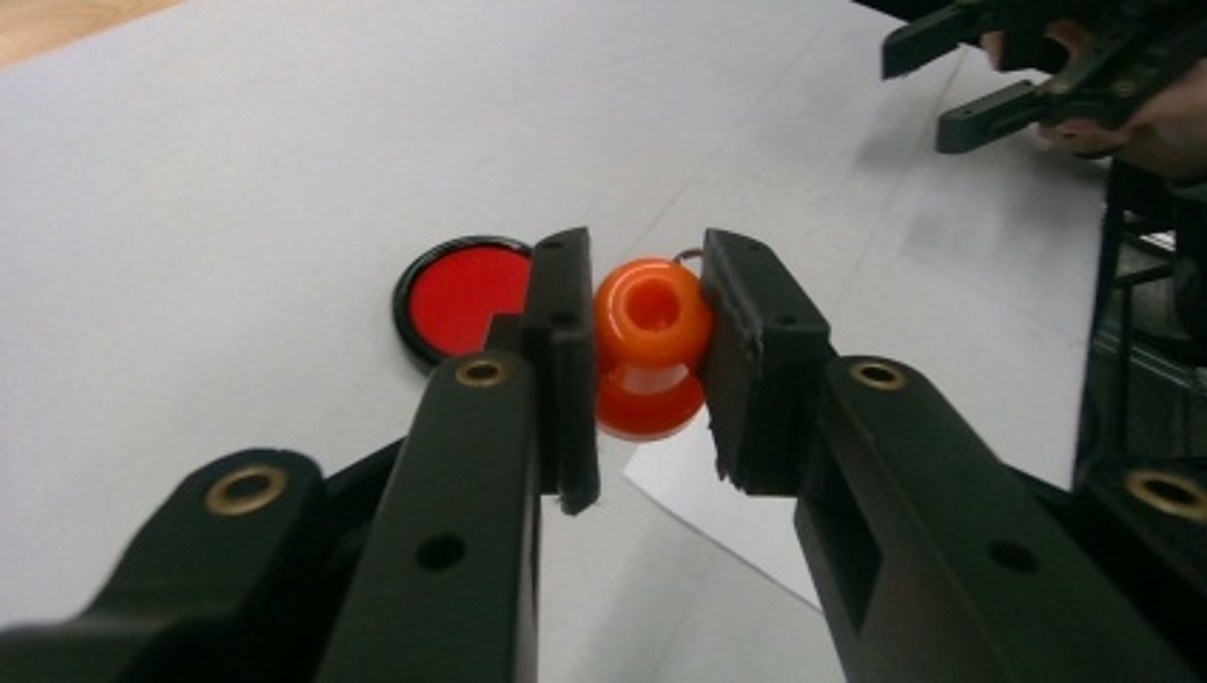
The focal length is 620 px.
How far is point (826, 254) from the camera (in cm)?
29.6
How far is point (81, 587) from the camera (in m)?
0.172
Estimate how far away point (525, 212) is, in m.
0.284
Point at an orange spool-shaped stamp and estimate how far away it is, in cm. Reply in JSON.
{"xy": [650, 308], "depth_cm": 10.5}
